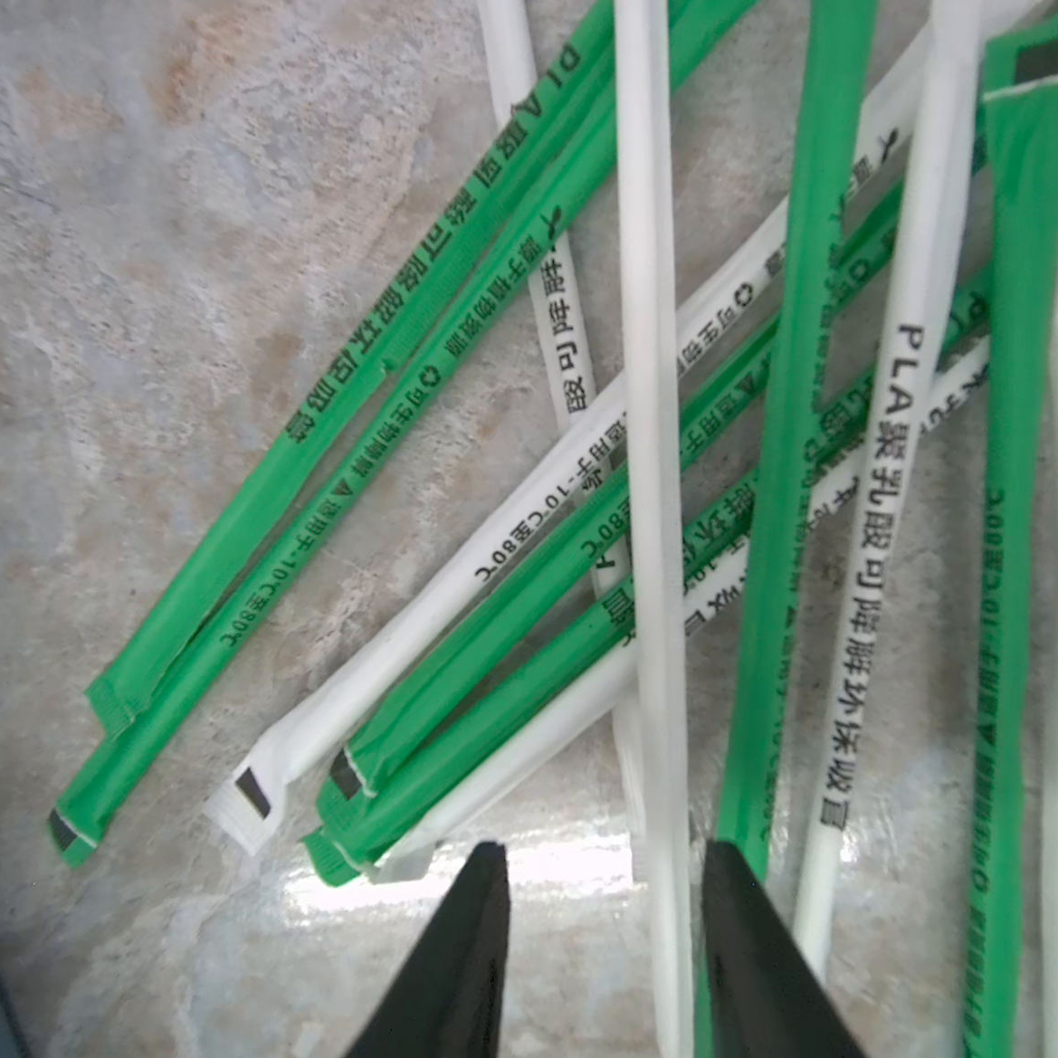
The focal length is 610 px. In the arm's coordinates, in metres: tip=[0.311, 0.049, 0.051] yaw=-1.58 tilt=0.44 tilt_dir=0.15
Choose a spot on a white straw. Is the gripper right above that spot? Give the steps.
White straw: at (936, 191)
Going straight down, the gripper lands at: (633, 804)
Offset right in the picture ≈ 0.051 m
Offset up in the picture ≈ 0.104 m
Picture right, in the arm's axes = (cos(yaw), sin(yaw)) = (cos(-1.58), sin(-1.58)) = (-0.009, -1.000)
Picture up, in the arm's axes = (-sin(yaw), cos(yaw)) = (1.000, -0.009)
Move = offset right × picture right + offset up × picture up = 0.051 × (-0.009, -1.000) + 0.104 × (1.000, -0.009) = (0.104, -0.052) m
Target = tip + move = (0.311, 0.049) + (0.104, -0.052) = (0.415, -0.003) m
Length of the move = √(0.104² + (-0.052)²) = 0.116 m
Lined up (within 0.02 m)? 0.116 ≥ 0.02, so no
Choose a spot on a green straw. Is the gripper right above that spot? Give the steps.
Green straw: at (1032, 70)
Going straight down, the gripper lands at: (633, 804)
Offset right in the picture ≈ 0.066 m
Offset up in the picture ≈ 0.123 m
Picture right, in the arm's axes = (cos(yaw), sin(yaw)) = (cos(-1.58), sin(-1.58)) = (-0.009, -1.000)
Picture up, in the arm's axes = (-sin(yaw), cos(yaw)) = (1.000, -0.009)
Move = offset right × picture right + offset up × picture up = 0.066 × (-0.009, -1.000) + 0.123 × (1.000, -0.009) = (0.122, -0.067) m
Target = tip + move = (0.311, 0.049) + (0.122, -0.067) = (0.433, -0.018) m
Length of the move = √(0.122² + (-0.067)²) = 0.139 m
Lined up (within 0.02 m)? 0.139 ≥ 0.02, so no
